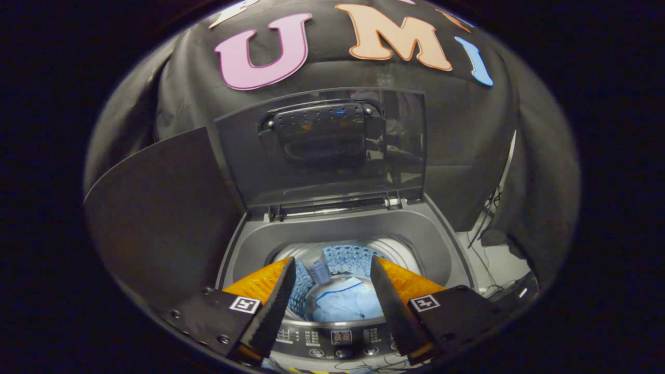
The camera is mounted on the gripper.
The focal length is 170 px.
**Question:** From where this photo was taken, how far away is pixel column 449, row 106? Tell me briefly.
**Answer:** Pixel column 449, row 106 sits about 0.354 metres away.

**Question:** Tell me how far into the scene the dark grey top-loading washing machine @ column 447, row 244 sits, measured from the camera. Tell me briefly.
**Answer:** The dark grey top-loading washing machine @ column 447, row 244 sits about 0.199 metres away.

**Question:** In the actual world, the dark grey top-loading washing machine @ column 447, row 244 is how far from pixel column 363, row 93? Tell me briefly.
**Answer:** Around 0.279 metres.

